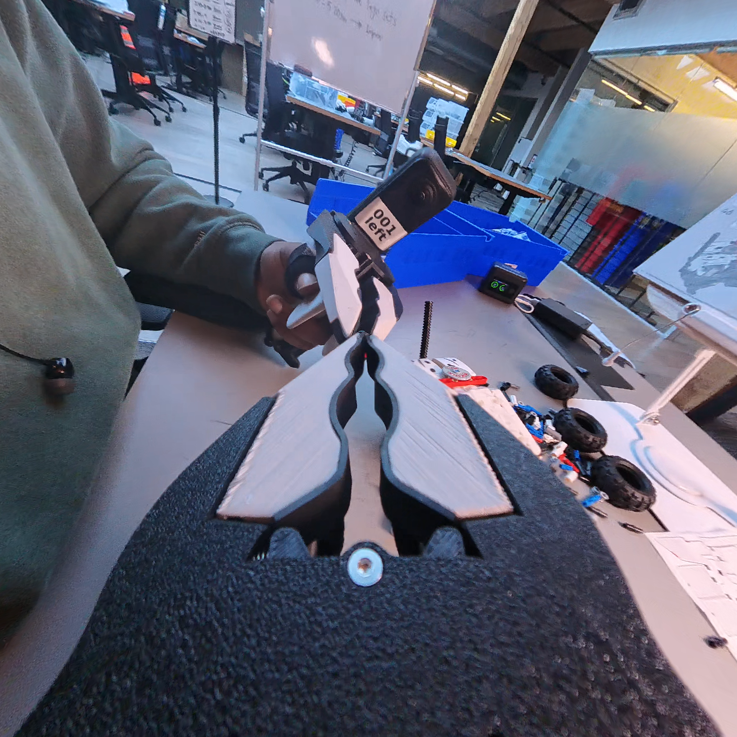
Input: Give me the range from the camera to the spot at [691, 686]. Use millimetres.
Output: 206 millimetres.
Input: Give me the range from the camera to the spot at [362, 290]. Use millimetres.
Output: 225 millimetres.
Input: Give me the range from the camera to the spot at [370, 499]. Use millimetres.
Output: 237 millimetres.
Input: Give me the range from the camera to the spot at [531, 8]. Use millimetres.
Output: 3718 millimetres.
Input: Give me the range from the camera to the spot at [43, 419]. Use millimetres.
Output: 164 millimetres.
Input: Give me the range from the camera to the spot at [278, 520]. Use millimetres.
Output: 63 millimetres.
